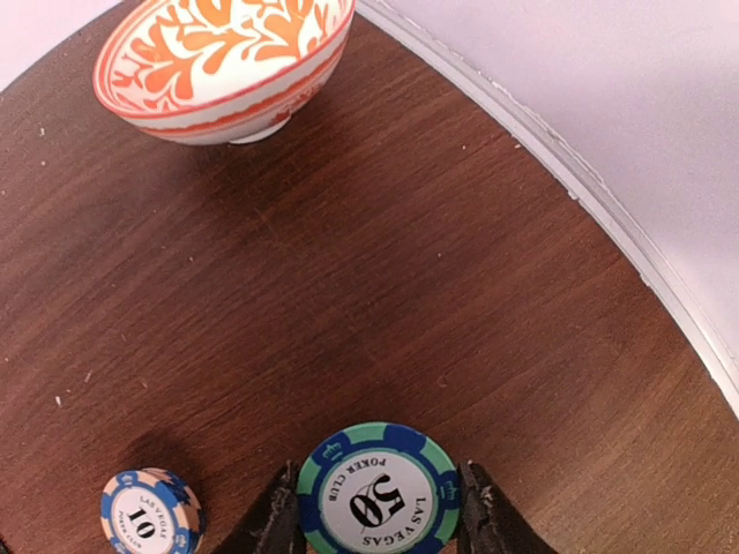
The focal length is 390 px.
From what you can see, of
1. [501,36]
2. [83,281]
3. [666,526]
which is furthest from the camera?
[501,36]

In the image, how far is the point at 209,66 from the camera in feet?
0.563

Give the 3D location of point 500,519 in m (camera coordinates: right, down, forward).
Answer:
(0.024, 0.047, 0.063)

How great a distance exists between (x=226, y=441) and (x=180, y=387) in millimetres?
28

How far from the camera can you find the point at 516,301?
0.146 meters

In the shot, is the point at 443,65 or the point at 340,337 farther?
the point at 443,65

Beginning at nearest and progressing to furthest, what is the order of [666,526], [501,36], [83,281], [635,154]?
[666,526]
[83,281]
[635,154]
[501,36]

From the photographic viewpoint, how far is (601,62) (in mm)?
167

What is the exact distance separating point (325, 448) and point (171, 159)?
160mm

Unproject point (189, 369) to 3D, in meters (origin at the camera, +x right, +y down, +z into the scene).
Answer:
(-0.073, 0.037, 0.139)

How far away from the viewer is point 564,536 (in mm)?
114

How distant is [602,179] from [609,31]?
96 millimetres

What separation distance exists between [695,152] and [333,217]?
0.185m

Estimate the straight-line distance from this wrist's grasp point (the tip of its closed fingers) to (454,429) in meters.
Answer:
0.047

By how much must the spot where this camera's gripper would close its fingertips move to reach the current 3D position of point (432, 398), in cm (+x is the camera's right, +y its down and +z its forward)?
(1.9, -1.0, 4.3)

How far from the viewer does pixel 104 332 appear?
14.4cm

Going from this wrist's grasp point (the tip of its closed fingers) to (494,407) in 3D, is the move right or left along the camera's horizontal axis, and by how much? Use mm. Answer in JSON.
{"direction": "right", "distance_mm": 42}

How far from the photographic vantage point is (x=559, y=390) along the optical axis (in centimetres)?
13.4

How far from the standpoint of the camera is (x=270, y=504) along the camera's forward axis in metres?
0.070

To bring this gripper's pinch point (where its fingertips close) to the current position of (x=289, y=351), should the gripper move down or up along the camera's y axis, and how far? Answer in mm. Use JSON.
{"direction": "up", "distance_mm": 26}

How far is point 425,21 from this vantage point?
26.0 cm

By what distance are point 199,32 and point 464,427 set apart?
0.725 feet

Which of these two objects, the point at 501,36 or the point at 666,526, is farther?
the point at 501,36

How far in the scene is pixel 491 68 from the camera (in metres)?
0.242

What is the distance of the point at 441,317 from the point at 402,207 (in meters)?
0.049

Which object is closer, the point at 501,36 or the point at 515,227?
the point at 515,227

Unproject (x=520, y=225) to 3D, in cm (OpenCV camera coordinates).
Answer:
(6.1, -2.1, 15.7)
